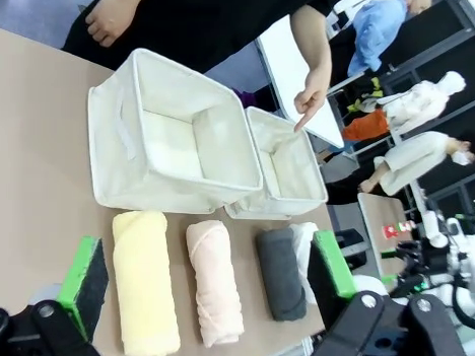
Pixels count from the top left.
[request] What depth would a depth sensor at the camera report for the dark grey towel at x=285, y=292 in centimetres? Roughly is fine.
[reply] 71 centimetres
[request] How wide is the pink towel at x=208, y=238 from the gripper's point of view in centimetres? Roughly is fine.
[reply] 6 centimetres
[request] the pink towel at x=208, y=238 or the yellow towel at x=140, y=259 nearer to camera
[reply] the yellow towel
